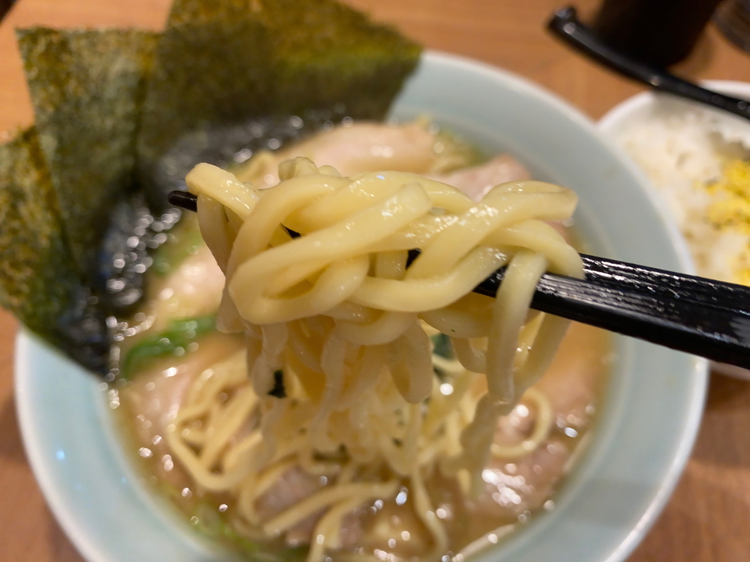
How much distance separates the camera from the nori seaweed sheet at (87, 121)? (Unit: m) A rough figure will do. Number only.
0.21
